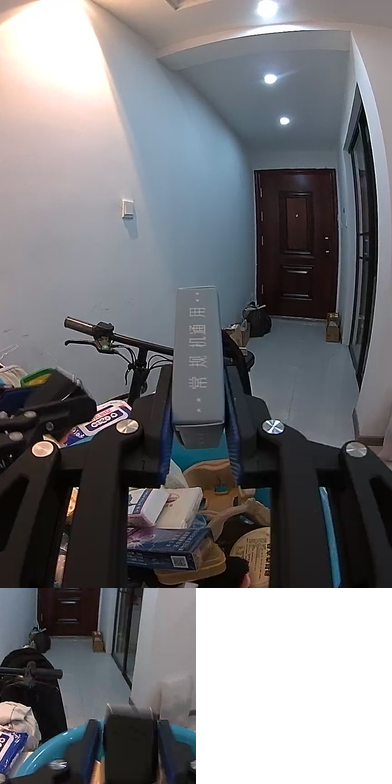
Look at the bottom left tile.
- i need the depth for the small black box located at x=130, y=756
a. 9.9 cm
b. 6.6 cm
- a
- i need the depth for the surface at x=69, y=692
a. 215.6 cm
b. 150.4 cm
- a
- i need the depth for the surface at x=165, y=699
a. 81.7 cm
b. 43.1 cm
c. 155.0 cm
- c
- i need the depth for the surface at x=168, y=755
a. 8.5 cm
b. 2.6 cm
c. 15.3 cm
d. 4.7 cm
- a
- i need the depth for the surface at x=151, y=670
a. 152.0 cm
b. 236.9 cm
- a
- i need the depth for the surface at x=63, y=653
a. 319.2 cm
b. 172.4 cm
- a
